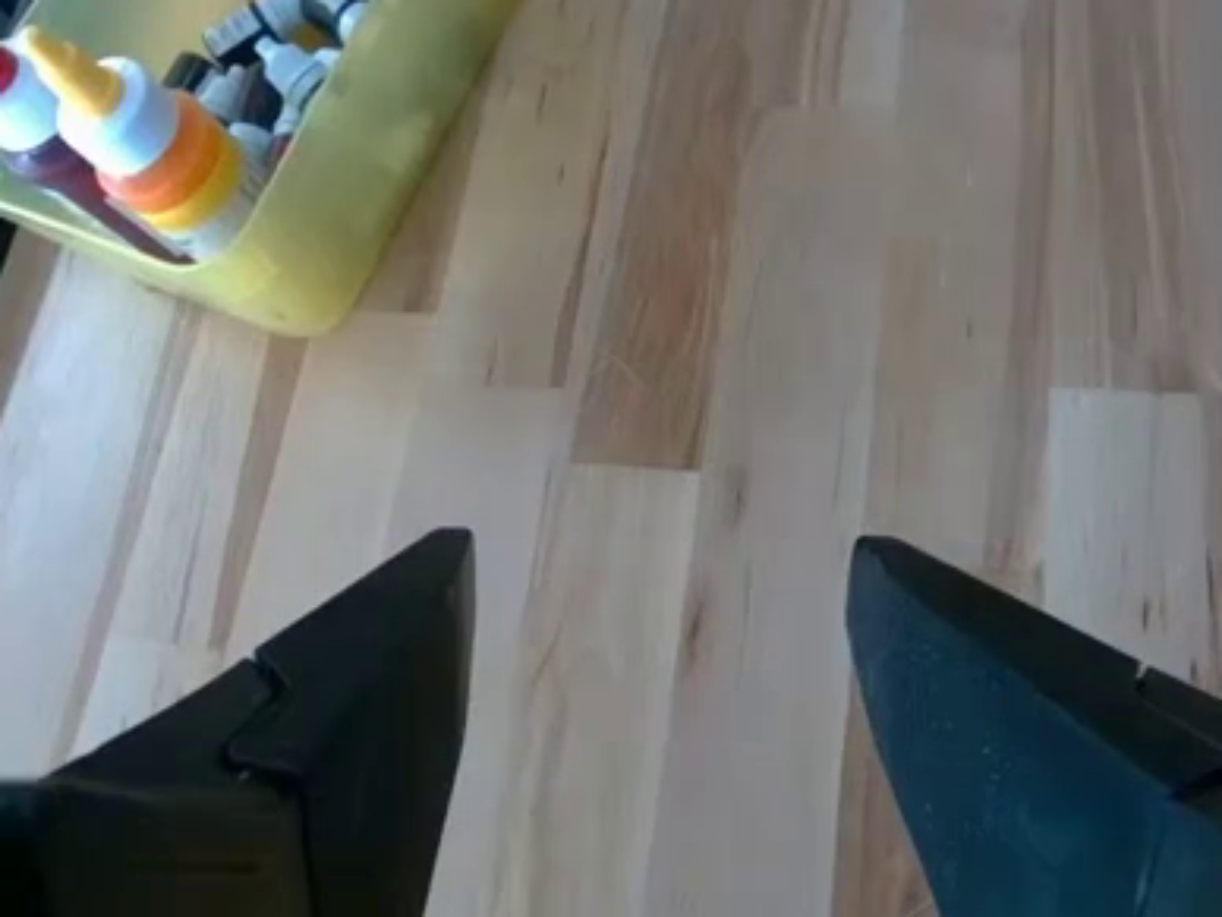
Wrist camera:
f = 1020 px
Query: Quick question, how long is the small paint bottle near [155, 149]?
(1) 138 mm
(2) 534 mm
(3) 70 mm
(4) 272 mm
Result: (3)
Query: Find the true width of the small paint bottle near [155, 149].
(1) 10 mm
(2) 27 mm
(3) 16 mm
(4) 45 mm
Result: (2)
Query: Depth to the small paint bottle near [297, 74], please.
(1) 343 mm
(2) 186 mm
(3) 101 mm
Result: (1)
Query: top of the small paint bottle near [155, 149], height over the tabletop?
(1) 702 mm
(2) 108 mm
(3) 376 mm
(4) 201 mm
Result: (2)
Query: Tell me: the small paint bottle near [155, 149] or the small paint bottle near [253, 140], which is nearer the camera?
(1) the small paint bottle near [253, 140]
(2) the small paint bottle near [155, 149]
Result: (2)
